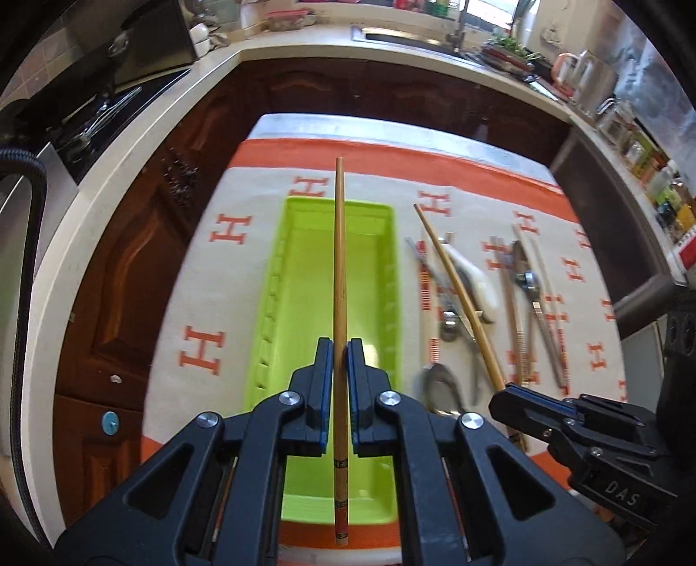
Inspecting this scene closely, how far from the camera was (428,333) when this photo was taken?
0.852 ft

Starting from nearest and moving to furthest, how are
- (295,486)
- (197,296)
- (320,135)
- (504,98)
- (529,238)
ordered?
(295,486)
(197,296)
(529,238)
(320,135)
(504,98)

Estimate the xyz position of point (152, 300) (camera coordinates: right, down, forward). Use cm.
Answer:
(-32.0, 4.6, 37.2)

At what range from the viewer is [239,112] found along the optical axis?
2.100 feet

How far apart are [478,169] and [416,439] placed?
0.482 m

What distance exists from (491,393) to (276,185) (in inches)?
14.60

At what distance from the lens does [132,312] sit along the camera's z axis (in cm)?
31.7

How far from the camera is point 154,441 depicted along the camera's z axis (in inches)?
7.03

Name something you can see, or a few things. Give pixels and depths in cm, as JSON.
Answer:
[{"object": "orange-and-cream H-patterned cloth", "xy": [217, 278], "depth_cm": 27.5}, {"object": "wooden chopstick", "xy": [339, 278], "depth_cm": 14.2}, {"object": "lime-green tray", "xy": [383, 243], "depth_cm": 29.0}]

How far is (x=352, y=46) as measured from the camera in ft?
1.681

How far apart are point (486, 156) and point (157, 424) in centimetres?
67.2

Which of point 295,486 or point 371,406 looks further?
point 295,486

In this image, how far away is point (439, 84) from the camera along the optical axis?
1.952ft

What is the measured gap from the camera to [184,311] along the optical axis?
9.92 inches

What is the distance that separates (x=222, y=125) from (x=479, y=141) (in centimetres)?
79.0

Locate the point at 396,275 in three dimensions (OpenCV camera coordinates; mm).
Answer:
(50, 2, 238)

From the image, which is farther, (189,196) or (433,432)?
(189,196)

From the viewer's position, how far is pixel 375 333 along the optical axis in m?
0.256
